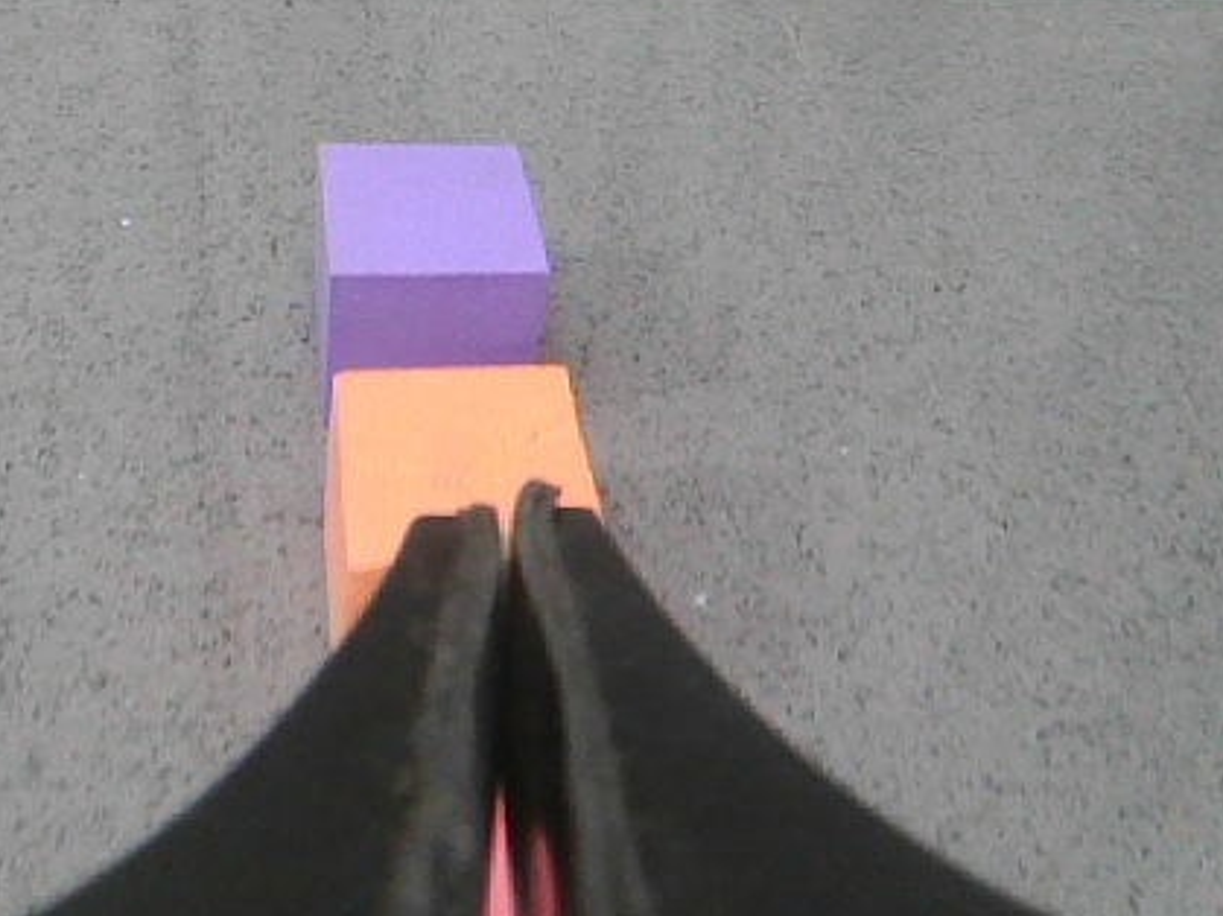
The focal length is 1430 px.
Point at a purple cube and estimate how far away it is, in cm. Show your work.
Location: (430, 243)
Endpoints: (319, 272), (547, 272)
Size in pixels = 547 - 319 = 228 px
Actual size: about 6.1 cm
Distance from the camera = focal length * actual size / size in pixels = 1430 * 6.1 / 228 = 38.3 cm
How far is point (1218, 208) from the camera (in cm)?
55.2
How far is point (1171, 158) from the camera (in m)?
0.575
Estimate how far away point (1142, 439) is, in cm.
45.0
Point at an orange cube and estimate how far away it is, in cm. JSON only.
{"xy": [424, 439], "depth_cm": 33.4}
